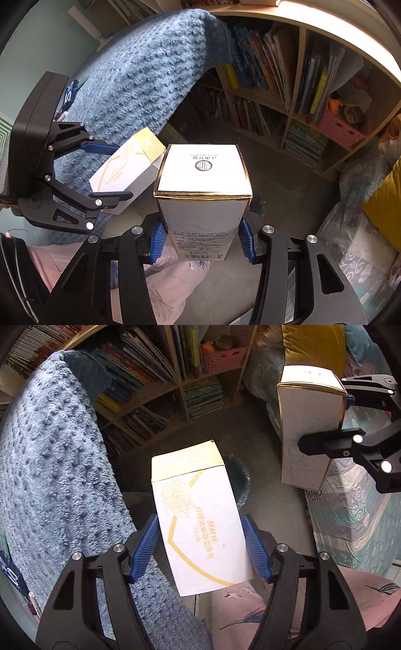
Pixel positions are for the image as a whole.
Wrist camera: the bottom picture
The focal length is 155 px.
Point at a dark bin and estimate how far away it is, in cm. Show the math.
Pixel: (240, 480)
Edge pixels: (232, 455), (246, 499)
Size in pixels = √((246 - 232)² + (499 - 455)²) = 46 px
Physical size ≈ 17.8 cm
Distance = focal length · physical size / size in pixels = 155 · 17.8 / 46 = 60.0 cm
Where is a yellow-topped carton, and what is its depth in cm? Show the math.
Pixel: (198, 522)
Edge pixels: (160, 528), (237, 509)
Size in pixels = √((237 - 160)² + (528 - 509)²) = 79 px
Physical size ≈ 5.9 cm
Distance = focal length · physical size / size in pixels = 155 · 5.9 / 79 = 11.6 cm
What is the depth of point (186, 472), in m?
0.120
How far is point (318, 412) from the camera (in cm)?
6.9
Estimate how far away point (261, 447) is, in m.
0.862
